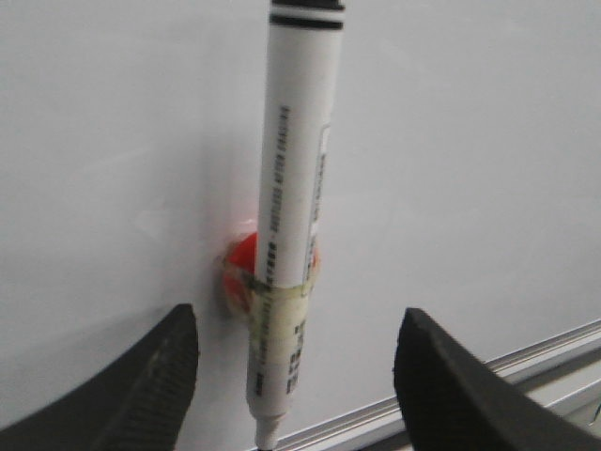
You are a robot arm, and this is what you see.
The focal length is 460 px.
What's the approach distance from the fingertips to the whiteboard at (462, 190)? Answer in centimetres. A rough figure will do.
=> 6 cm
The whiteboard at (462, 190): does the gripper go up or down in its camera picture to point straight at it?
=> up
Sideways adjustment for the whiteboard at (462, 190)? Answer in centimetres. A rough figure will do.
=> 6 cm right
